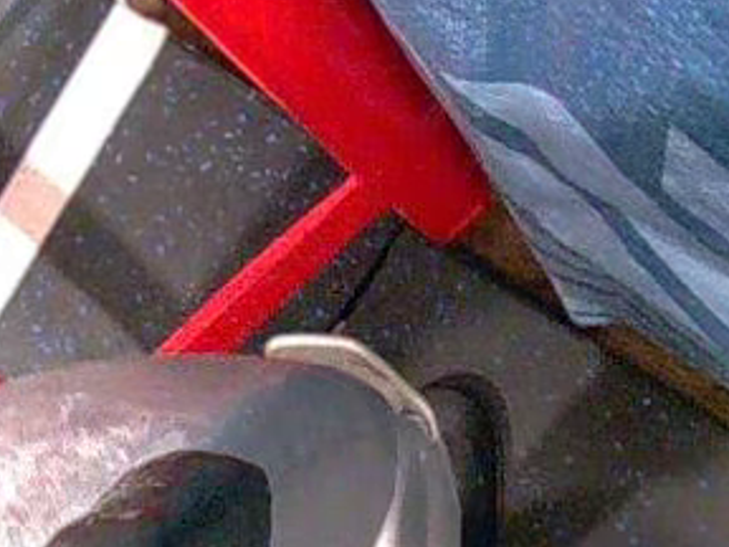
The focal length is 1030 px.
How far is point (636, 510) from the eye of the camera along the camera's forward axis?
0.59m

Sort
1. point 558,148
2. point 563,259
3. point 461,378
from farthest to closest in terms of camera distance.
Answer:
point 461,378 > point 563,259 > point 558,148

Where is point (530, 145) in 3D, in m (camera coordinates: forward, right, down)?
(0.313, 0.051, -0.039)

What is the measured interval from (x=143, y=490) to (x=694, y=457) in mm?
557

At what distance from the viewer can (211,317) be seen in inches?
21.95

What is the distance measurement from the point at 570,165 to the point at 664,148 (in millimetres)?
51

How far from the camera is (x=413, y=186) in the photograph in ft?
1.95

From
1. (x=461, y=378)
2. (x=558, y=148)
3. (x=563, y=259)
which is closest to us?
(x=558, y=148)

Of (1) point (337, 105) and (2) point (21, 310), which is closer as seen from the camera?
(1) point (337, 105)

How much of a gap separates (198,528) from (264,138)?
0.63 metres

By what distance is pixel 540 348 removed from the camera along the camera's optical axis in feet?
2.07

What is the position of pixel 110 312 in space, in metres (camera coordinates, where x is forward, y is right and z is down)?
(0.722, -0.172, 0.028)

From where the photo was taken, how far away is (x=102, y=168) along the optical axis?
0.74m

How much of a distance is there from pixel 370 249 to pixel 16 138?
0.28m

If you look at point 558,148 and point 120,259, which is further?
point 120,259

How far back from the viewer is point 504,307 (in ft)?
2.10

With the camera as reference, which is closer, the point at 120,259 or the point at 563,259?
the point at 563,259

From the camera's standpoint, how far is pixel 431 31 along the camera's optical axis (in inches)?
11.46

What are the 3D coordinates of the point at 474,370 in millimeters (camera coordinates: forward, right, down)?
(640, 71, 62)

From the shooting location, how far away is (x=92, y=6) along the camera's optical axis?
0.76 metres

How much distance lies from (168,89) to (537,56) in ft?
1.67

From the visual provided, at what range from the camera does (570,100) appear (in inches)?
10.55

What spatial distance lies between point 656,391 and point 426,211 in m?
0.18
